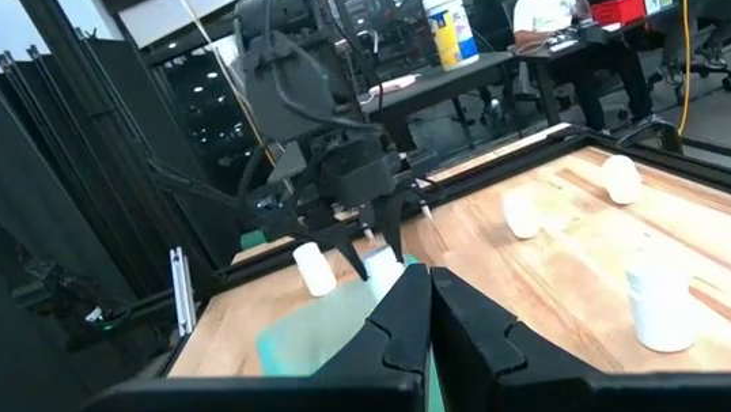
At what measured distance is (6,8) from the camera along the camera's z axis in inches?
93.99

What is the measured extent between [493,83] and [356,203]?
1000 millimetres

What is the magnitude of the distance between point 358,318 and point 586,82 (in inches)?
117.50

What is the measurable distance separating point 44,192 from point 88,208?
0.713ft

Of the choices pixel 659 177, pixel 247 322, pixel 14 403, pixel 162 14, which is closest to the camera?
pixel 659 177

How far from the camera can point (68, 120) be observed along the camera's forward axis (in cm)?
239.5

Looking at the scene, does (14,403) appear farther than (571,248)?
Yes

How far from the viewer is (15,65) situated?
7.356ft

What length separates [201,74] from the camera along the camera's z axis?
3645 millimetres

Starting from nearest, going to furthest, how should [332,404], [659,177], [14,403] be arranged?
1. [332,404]
2. [659,177]
3. [14,403]

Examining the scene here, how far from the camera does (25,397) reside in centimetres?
198.8

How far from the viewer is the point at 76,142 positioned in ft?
7.906

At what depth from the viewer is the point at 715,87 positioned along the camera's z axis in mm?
3123

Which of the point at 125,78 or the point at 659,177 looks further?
the point at 125,78

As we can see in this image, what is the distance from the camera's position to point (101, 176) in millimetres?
2446

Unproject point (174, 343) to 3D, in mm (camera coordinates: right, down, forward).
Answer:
(-323, 233, 760)

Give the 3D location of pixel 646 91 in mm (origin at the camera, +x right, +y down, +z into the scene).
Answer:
(1938, -790, 2887)

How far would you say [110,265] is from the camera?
8.172 ft

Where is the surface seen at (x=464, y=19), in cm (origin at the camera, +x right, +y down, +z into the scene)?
(28.2, -53.2, 123.2)

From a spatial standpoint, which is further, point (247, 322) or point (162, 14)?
point (162, 14)

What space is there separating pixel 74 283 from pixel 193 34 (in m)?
3.347

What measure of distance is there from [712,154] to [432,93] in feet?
6.602

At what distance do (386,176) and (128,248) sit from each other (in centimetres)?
254.1
